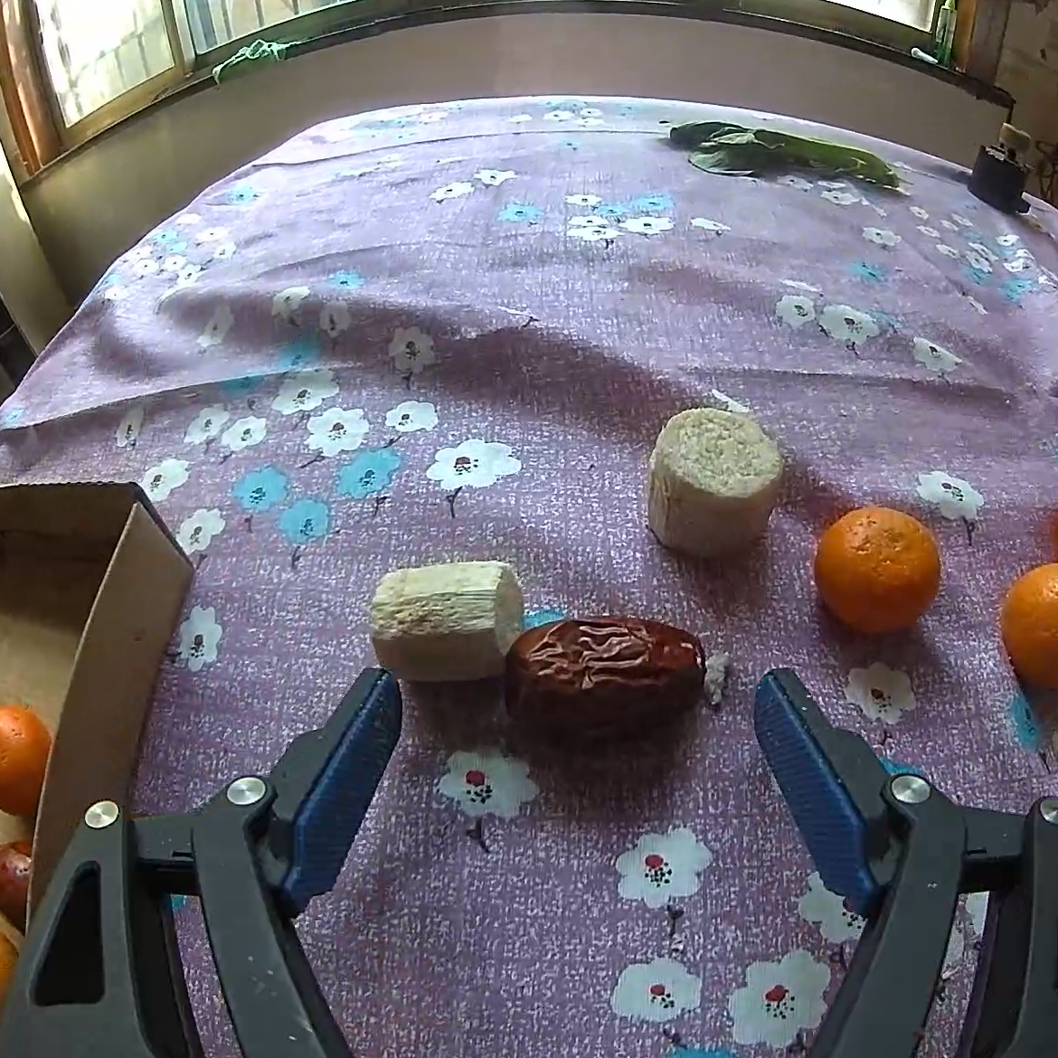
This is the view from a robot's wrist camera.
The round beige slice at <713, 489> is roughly 3.3 cm across.
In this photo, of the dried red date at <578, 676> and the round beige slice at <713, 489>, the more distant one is the round beige slice.
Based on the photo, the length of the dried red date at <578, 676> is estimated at 4.2 cm.
